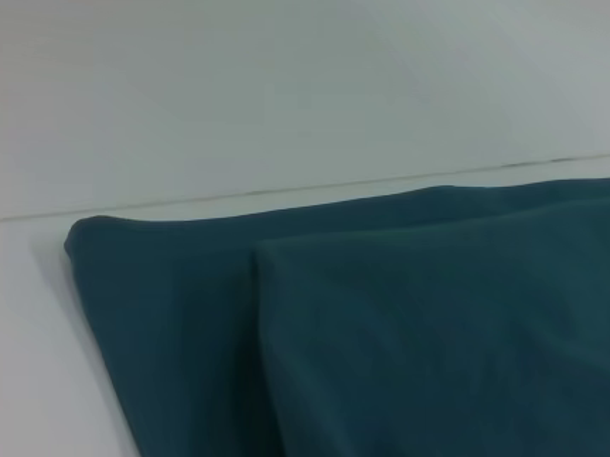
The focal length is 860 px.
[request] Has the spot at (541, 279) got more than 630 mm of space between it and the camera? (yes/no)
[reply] No
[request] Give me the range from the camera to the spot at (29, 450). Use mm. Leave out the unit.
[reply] 252
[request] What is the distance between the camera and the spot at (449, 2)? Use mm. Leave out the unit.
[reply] 620
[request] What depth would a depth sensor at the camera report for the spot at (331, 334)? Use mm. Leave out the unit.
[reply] 313
